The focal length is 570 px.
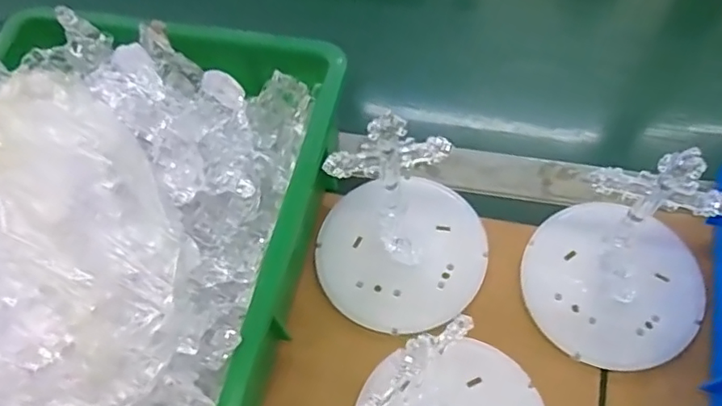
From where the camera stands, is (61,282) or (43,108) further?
(43,108)

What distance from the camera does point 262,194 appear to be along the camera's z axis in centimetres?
42.8

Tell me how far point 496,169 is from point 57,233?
333 mm

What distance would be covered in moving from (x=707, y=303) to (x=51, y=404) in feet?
1.391

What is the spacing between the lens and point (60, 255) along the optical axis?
271 millimetres

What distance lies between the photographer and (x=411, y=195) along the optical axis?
46.0 centimetres

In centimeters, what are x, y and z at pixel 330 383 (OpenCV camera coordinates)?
(-2.1, 13.0, 39.7)

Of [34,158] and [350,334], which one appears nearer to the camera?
[34,158]

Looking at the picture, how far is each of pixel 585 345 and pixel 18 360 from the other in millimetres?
342

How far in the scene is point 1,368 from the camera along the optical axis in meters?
0.251

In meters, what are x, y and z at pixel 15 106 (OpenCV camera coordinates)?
(-0.182, -0.050, 0.317)

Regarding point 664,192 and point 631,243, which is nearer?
point 664,192

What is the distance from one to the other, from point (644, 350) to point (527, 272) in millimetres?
98

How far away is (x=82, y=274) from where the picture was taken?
274 millimetres

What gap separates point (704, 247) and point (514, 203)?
149 mm

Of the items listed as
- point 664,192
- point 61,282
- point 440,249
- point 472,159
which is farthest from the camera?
point 472,159

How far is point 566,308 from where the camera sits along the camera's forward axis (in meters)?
0.403

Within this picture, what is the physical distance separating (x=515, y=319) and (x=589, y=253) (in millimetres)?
76

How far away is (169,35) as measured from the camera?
45.5 centimetres

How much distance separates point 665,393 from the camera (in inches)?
14.54

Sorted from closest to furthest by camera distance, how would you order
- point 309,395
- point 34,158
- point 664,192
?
point 34,158
point 664,192
point 309,395

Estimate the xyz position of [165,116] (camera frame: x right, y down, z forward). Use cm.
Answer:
(-13.5, -5.9, 41.0)

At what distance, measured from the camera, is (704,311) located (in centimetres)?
39.2
